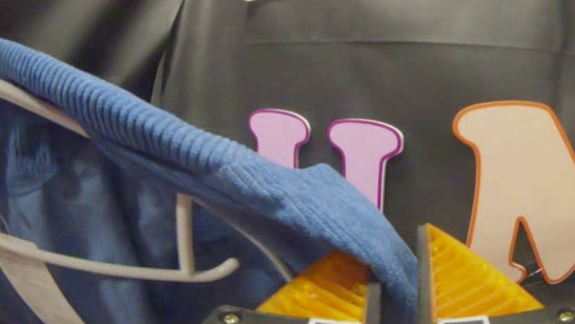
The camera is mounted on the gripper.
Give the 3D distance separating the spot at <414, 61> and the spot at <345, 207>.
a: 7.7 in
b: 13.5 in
b
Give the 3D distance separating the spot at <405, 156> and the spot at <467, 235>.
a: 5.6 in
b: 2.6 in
a
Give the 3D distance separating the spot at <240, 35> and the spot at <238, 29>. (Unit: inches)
0.7 in
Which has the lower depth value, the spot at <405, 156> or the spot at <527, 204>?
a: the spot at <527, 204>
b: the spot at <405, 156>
a
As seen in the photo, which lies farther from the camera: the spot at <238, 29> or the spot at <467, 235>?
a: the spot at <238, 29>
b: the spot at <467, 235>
a
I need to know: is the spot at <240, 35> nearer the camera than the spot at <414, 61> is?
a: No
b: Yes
a
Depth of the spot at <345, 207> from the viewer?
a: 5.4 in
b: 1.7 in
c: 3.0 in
a
